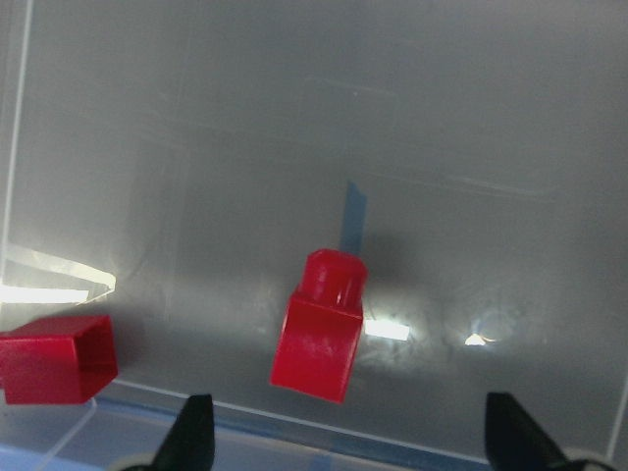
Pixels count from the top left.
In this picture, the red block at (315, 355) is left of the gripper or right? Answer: I'd say left.
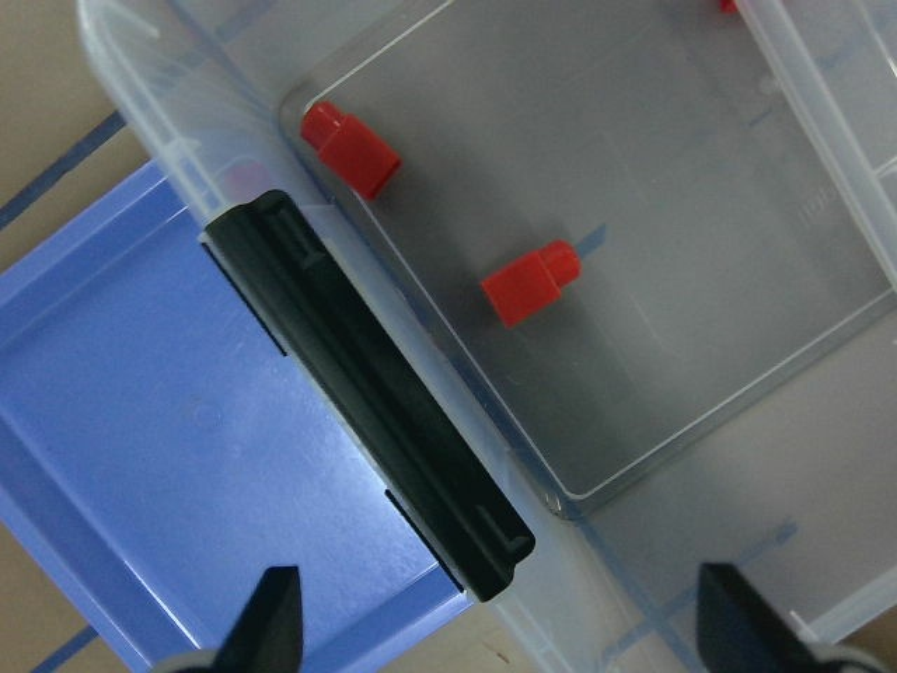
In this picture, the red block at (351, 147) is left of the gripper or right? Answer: I'd say left.
